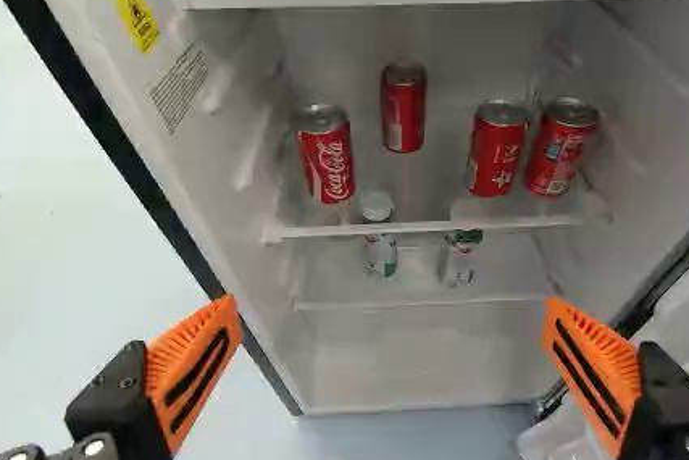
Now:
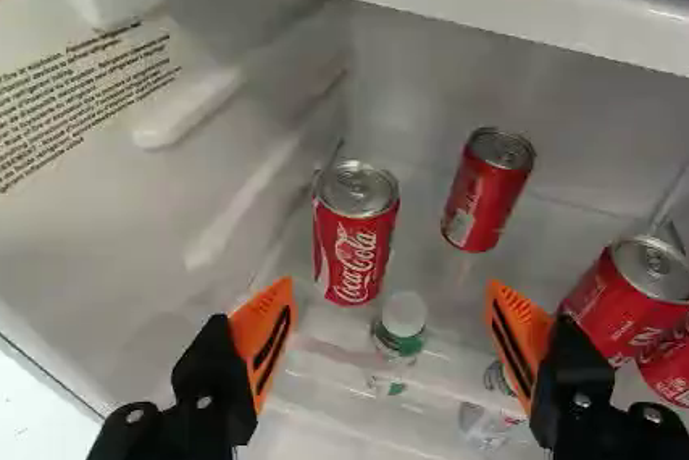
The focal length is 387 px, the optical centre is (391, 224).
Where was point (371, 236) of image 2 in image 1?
[339, 143]
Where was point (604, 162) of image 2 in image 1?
[481, 69]
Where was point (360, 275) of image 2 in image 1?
[339, 175]
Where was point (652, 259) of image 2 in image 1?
[500, 108]
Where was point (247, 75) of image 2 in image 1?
[237, 66]
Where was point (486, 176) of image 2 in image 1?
[400, 95]
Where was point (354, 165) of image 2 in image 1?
[314, 107]
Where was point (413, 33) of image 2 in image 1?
[323, 14]
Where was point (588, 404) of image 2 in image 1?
on the gripper
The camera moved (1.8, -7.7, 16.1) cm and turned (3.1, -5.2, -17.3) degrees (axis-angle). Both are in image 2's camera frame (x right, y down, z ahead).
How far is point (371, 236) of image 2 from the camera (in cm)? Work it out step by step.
Same point in image 1: (339, 143)
Lens distortion: small
Without the rotation = (339, 143) rotated by (-3.1, 5.2, 17.3) degrees = (397, 158)
Shift in y = 158 - 236 = -78 px
Pixels from centre = 158 - 224 = -66 px
Depth = (focal length * move down - pixels from centre * move ahead) / shift = (387 * (-7.7) - (-66) * 16.1) / (-78) = (-2979.9 - (-1062.6)) / (-78) = -1917.3 / (-78) = 24.6 cm
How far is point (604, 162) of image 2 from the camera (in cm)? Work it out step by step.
Same point in image 1: (481, 69)
Lens distortion: small
Without the rotation = (481, 69) rotated by (-3.1, 5.2, 17.3) degrees = (556, 127)
Shift in x = 556 - 604 = -48 px
Pixels from centre = 556 - 391 = 165 px
Depth = (focal length * move right - pixels from centre * move ahead) / shift = (387 * 1.8 - 165 * 16.1) / (-48) = (696.6 - 2656.5) / (-48) = -1959.9 / (-48) = 40.8 cm
